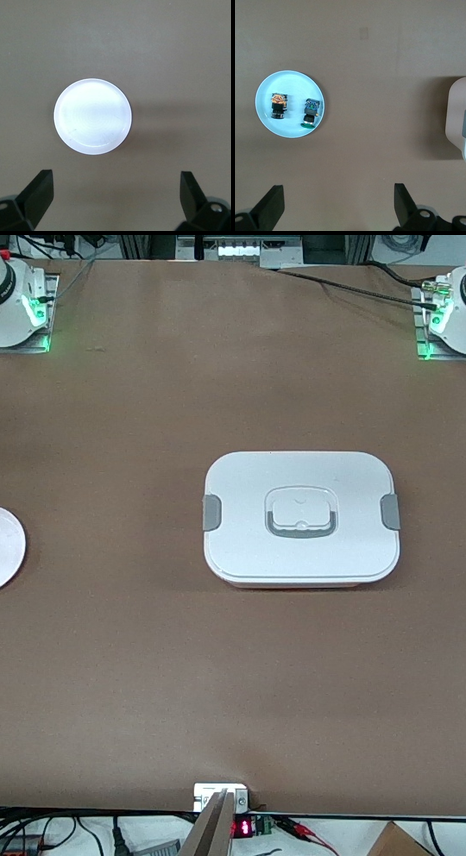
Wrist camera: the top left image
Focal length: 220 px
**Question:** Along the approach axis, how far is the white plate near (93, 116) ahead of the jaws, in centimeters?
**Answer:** 36.5 centimeters

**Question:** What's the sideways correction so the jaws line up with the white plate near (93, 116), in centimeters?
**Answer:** left 8.3 centimeters

